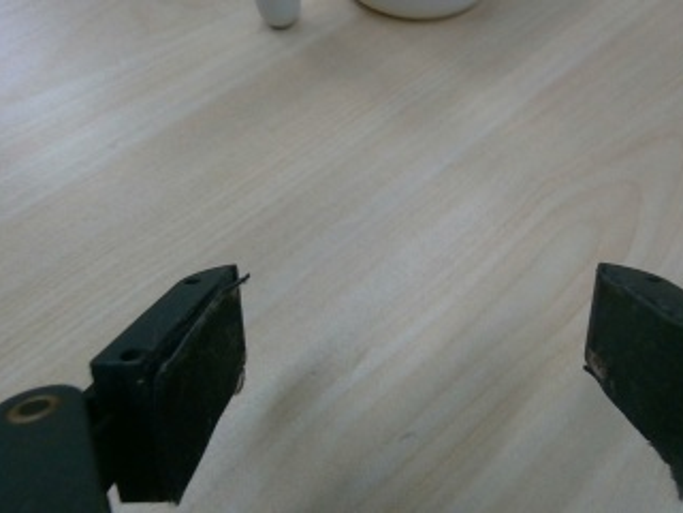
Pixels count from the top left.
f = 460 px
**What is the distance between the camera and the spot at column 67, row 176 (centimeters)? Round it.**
~16 centimeters

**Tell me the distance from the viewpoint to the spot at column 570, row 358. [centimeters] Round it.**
~12 centimeters

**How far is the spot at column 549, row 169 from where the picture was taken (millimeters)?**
~149 millimeters

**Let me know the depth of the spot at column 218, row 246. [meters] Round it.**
~0.14 meters

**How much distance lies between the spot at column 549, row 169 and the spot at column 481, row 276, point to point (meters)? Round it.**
~0.05 meters

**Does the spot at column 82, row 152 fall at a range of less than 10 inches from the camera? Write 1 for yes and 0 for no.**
1

